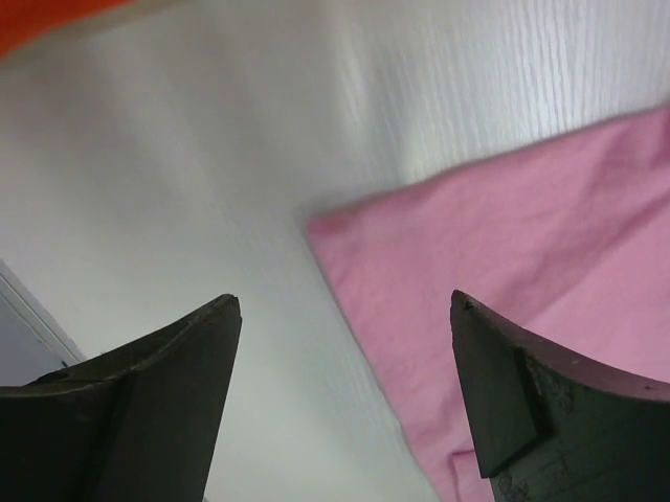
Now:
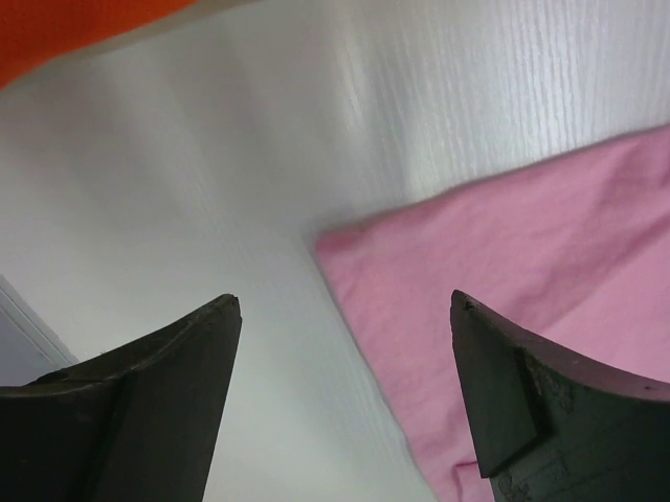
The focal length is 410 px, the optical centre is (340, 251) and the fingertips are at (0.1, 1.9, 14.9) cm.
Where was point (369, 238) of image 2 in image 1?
[361, 222]
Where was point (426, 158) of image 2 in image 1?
[417, 141]
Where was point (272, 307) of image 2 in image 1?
[268, 293]
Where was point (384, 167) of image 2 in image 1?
[376, 151]
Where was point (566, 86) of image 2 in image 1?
[555, 68]
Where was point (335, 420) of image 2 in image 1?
[330, 407]
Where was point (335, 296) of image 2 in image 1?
[328, 279]
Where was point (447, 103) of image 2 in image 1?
[437, 85]
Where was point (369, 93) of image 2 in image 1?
[363, 83]
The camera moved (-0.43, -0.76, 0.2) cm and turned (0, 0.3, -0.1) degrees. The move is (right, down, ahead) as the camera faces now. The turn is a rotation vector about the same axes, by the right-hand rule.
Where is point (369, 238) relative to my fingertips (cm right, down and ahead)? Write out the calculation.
Same point in image 1: (361, 222)
Lens distortion: small
Corrected for the turn = (361, 222) rotated by (0, -0.3, 0.1) degrees = (359, 222)
Disparity in y = 222 - 238 = -16 px
Pixels from centre = 222 - 251 = -29 px
Depth = (focal length * move down - pixels from centre * move ahead) / disparity = (410 * (-0.76) - (-29) * 0.2) / (-16) = (-311.6 - (-5.8)) / (-16) = -305.8 / (-16) = 19.1 cm
Right of the camera = (x - centre x) * depth / focal length = (369 - 340) * 19.1 / 410 = 1.4 cm
Down from the camera = (y - centre y) * depth / focal length = (238 - 251) * 19.1 / 410 = -0.6 cm
Offset = (right, down, depth) - fingertips = (1.4, -0.6, 19.1) - (0.1, 1.9, 14.9) = (1.3, -2.5, 4.2) cm
Between the fingers? no
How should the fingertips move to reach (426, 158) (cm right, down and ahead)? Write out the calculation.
Same point in image 1: (417, 141)
Lens distortion: small
Corrected for the turn = (417, 141) rotated by (0, -0.3, 0.1) degrees = (415, 141)
Disparity in y = 141 - 158 = -17 px
Pixels from centre = 141 - 251 = -110 px
Depth = (focal length * move down - pixels from centre * move ahead) / disparity = (410 * (-0.76) - (-110) * 0.2) / (-17) = (-311.6 - (-22)) / (-17) = -289.6 / (-17) = 17.0 cm
Right of the camera = (x - centre x) * depth / focal length = (426 - 340) * 17.0 / 410 = 3.6 cm
Down from the camera = (y - centre y) * depth / focal length = (158 - 251) * 17.0 / 410 = -3.9 cm
Offset = (right, down, depth) - fingertips = (3.6, -3.9, 17.0) - (0.1, 1.9, 14.9) = (3.5, -5.8, 2.1) cm
Between the fingers? no
